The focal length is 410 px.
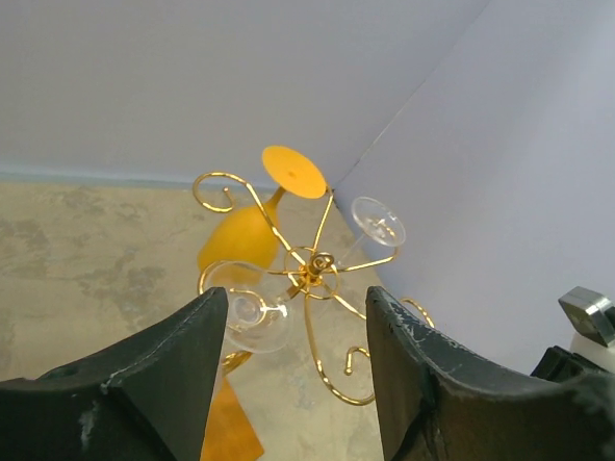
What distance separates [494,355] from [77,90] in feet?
2.885

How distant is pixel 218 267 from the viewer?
0.281 meters

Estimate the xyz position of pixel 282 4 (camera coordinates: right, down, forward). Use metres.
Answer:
(-0.038, -0.350, 0.622)

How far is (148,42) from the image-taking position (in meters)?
0.581

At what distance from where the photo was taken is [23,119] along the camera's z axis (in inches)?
23.29

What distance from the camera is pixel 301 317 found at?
0.758 metres

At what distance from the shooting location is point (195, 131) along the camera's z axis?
2.463ft

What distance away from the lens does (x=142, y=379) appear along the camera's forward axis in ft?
0.246

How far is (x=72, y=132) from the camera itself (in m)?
0.642

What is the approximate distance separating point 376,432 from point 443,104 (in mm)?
683

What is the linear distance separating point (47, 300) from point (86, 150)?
26.7cm

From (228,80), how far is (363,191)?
490 mm

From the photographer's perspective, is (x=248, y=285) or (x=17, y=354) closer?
(x=248, y=285)

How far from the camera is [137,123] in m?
0.683

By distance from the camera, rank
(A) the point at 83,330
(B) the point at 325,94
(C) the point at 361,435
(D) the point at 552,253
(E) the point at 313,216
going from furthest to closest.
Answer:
(E) the point at 313,216 → (B) the point at 325,94 → (D) the point at 552,253 → (C) the point at 361,435 → (A) the point at 83,330

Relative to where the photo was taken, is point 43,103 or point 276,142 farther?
point 276,142

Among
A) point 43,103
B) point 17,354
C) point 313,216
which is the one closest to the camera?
point 17,354

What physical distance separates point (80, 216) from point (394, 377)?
67.2 centimetres

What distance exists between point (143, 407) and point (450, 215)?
2.885ft

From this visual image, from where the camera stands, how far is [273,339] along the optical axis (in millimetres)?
267

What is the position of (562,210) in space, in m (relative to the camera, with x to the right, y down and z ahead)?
(0.465, -0.036, 0.718)

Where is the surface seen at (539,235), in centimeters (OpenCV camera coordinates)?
(43.8, 1.0, 74.7)

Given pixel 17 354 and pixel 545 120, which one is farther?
pixel 545 120
